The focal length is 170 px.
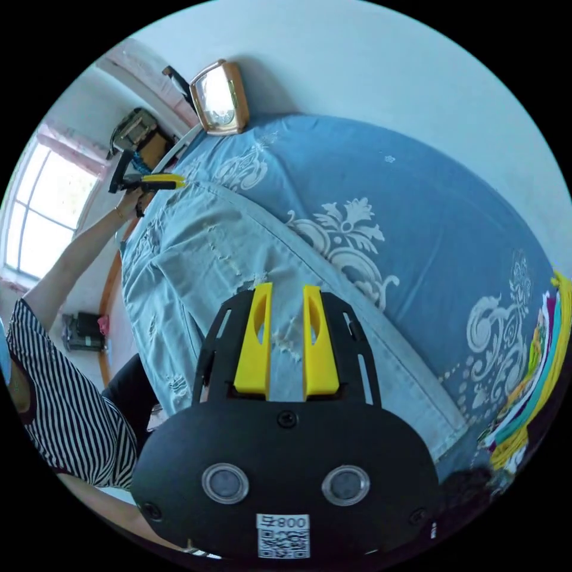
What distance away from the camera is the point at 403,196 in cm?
25.8

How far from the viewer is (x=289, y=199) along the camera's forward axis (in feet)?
1.15

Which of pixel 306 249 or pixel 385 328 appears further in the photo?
pixel 306 249

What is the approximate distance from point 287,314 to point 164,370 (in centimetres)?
40.5

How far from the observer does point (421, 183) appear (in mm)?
244

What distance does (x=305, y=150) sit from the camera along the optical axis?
0.37 metres

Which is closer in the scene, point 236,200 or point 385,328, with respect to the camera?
point 385,328

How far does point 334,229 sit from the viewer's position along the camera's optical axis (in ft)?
0.98

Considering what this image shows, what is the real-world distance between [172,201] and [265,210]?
0.55 m

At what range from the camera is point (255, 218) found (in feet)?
1.23

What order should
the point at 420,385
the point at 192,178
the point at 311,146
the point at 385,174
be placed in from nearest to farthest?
1. the point at 420,385
2. the point at 385,174
3. the point at 311,146
4. the point at 192,178

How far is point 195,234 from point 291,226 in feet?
1.04

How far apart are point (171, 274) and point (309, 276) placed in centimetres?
39.5

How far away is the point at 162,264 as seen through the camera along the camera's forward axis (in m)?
0.43

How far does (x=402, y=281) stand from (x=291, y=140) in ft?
1.70

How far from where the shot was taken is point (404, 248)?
0.25 m

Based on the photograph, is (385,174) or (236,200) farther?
(236,200)

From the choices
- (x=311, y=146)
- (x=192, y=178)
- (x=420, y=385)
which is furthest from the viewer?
(x=192, y=178)

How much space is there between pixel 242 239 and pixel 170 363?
1.260ft

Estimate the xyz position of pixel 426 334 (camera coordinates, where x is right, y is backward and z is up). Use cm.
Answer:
(22.3, -20.8, -7.0)

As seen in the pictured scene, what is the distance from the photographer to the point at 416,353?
0.683 feet

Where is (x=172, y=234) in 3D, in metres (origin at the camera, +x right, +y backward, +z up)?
(-0.416, -0.499, 0.204)

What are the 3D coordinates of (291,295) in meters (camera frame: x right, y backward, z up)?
(0.006, -0.305, -0.007)
